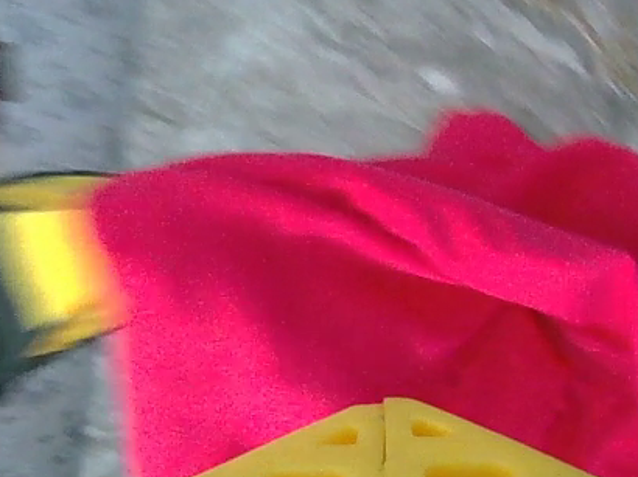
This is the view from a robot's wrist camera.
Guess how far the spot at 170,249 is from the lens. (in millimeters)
Approximately 177 millimeters
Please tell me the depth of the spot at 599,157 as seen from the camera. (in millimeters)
Approximately 252 millimeters
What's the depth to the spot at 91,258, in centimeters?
Approximately 17.9 centimeters
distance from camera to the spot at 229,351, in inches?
Approximately 6.9 inches
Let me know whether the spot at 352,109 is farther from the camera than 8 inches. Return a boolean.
True
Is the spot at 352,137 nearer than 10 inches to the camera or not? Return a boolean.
False
